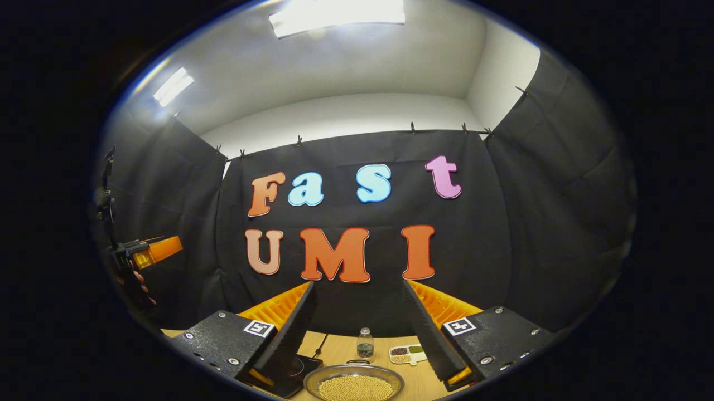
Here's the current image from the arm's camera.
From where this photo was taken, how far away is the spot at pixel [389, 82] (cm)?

Approximately 227.0 centimeters.

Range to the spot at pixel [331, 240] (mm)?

Approximately 903 millimeters.

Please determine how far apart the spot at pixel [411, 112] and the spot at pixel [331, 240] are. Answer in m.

Approximately 2.555 meters.

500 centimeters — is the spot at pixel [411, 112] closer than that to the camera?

Yes.

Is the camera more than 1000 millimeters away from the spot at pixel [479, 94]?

Yes.

